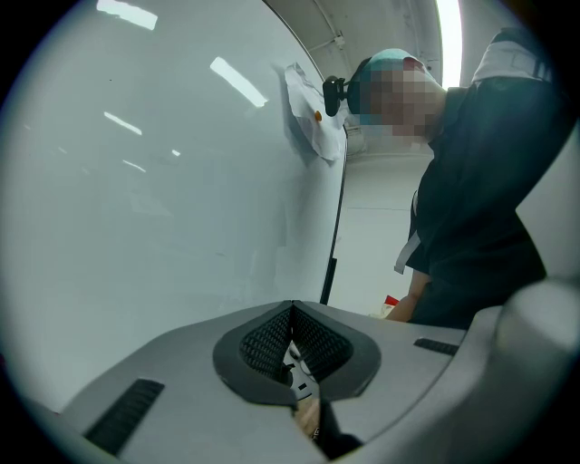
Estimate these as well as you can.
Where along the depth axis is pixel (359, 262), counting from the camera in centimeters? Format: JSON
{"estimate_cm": 166}
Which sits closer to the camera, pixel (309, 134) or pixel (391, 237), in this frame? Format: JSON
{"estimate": "pixel (309, 134)"}
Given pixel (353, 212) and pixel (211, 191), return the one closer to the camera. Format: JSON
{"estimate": "pixel (211, 191)"}
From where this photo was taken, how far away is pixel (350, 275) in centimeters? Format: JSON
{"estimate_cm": 168}
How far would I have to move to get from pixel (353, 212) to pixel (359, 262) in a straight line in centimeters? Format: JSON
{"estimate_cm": 71}
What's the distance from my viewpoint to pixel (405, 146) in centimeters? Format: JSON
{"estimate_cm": 154}
